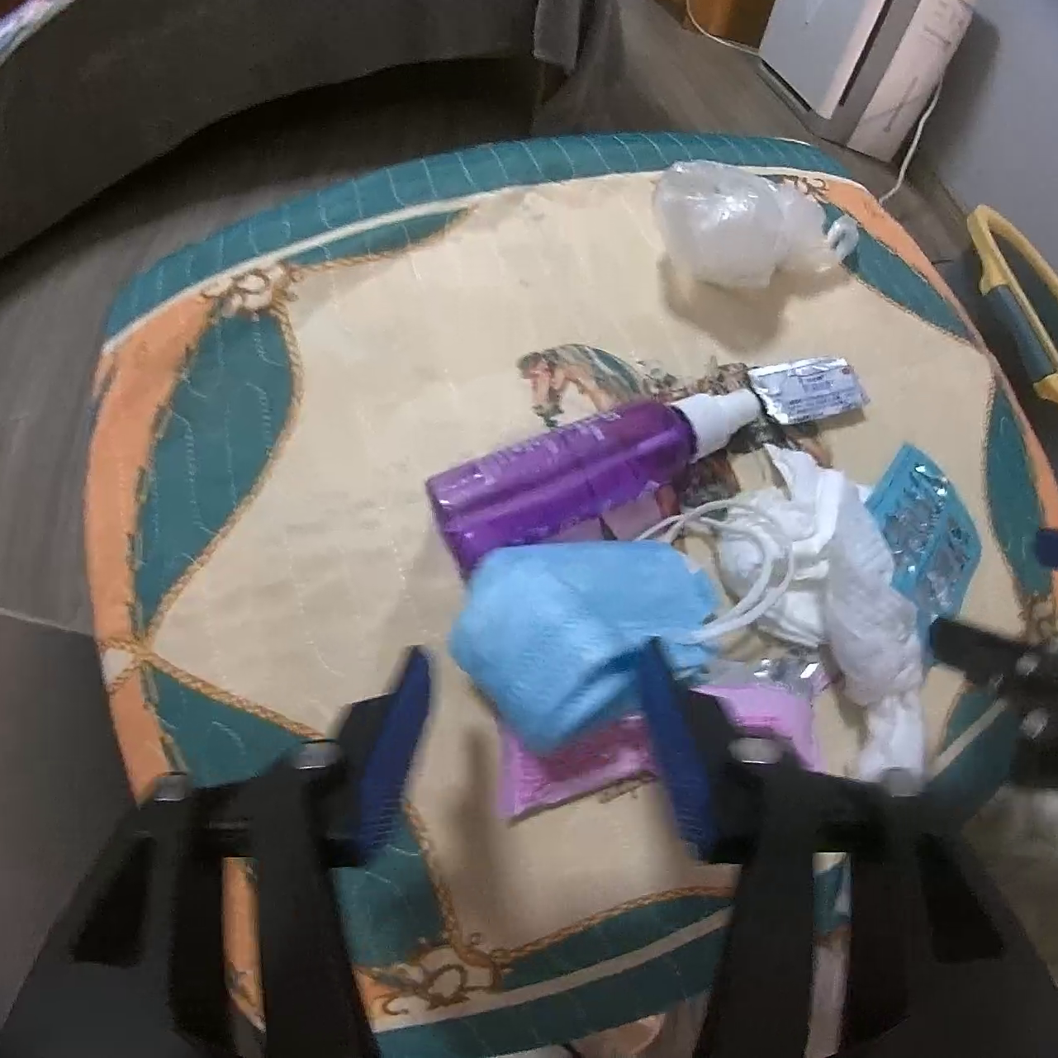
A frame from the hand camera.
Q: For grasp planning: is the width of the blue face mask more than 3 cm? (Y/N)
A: Y
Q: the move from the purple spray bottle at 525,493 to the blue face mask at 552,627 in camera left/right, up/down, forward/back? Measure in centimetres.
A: right by 0.7 cm / down by 3.5 cm / back by 2.8 cm
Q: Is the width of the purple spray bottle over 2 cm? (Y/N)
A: Y
